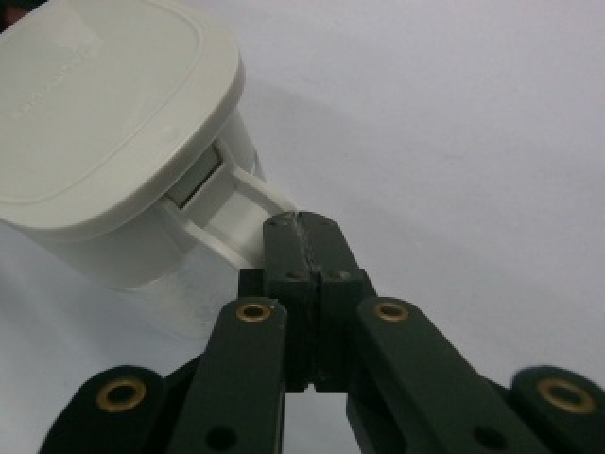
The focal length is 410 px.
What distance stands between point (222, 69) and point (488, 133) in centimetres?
16.3

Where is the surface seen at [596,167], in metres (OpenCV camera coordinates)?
(0.131, -0.027, 0.196)

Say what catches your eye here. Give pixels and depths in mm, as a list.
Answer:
- handle [252,203]: 92 mm

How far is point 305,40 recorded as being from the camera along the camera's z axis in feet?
0.880

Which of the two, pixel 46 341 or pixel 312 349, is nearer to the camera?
pixel 312 349

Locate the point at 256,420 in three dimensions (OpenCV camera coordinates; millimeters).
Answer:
(-6, 23, 49)

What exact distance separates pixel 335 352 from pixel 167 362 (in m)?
0.123

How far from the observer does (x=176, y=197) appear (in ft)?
0.319

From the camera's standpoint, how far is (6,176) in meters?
0.091

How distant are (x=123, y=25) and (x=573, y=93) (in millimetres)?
214

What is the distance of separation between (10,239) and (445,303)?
0.237 meters

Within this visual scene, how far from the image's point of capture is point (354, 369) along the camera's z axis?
7.7 centimetres

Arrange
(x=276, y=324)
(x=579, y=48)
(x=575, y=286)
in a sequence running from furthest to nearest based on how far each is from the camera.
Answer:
(x=579, y=48) > (x=575, y=286) > (x=276, y=324)

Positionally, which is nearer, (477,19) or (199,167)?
(199,167)

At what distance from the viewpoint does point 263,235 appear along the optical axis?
0.092m

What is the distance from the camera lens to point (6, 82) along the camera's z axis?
0.348ft

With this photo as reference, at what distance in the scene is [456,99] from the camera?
0.226 meters

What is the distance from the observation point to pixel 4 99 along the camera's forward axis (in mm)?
103
